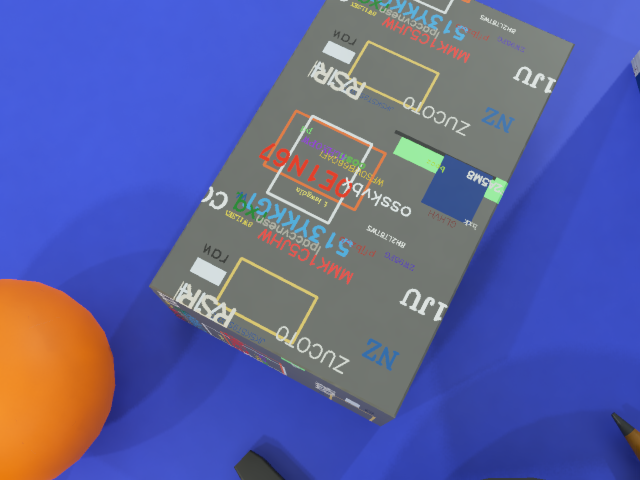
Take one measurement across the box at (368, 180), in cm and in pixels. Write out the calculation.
Actual size ≈ 10.1 cm
Edge pixels: (251, 122), (481, 237)
Apparent size = √((481 - 251)² + (237 - 122)²) = 257 px
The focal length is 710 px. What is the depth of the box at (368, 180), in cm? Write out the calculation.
Depth = focal length · actual size / apparent size = 710 · 10.1 / 257 = 27.9 cm
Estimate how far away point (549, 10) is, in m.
0.372
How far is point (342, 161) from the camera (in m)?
0.280
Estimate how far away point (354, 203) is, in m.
0.275
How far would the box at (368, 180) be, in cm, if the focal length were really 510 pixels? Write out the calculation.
Depth = focal length · actual size / apparent size = 510 · 10.1 / 257 = 20.0 cm
